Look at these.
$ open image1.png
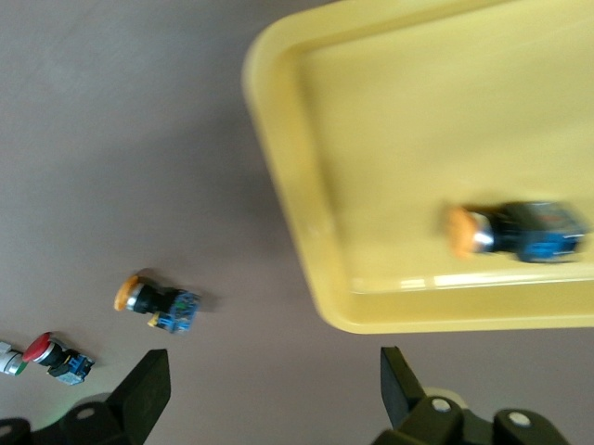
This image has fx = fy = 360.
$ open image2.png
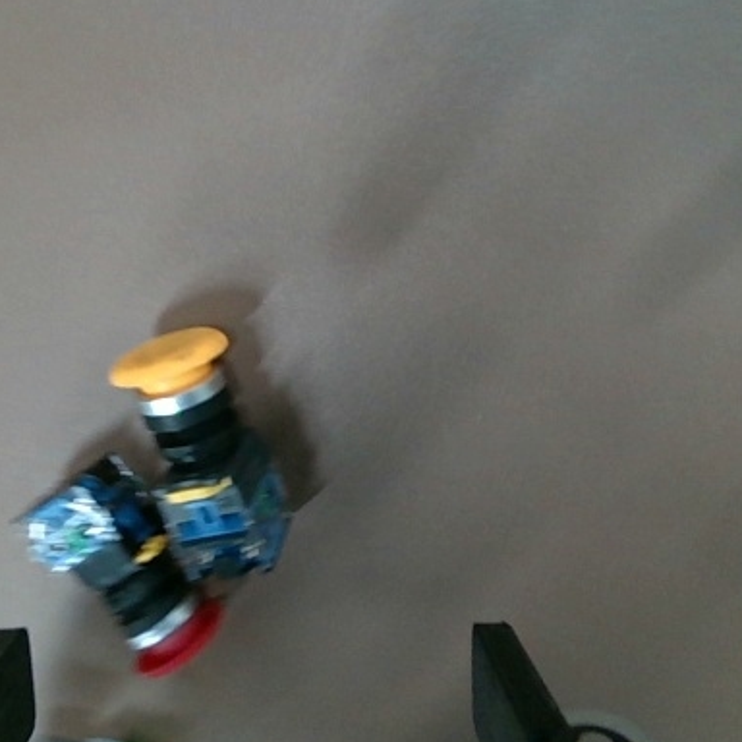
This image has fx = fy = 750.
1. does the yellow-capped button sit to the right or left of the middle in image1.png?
right
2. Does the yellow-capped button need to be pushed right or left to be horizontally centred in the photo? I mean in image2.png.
right
